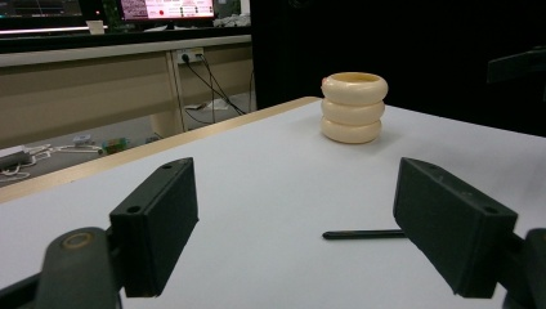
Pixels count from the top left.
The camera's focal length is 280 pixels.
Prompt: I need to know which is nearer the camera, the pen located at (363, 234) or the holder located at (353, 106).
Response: pen

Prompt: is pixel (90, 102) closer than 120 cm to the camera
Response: nope

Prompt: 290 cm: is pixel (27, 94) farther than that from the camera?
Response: nope

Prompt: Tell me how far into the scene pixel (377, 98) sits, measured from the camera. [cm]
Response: 42.6

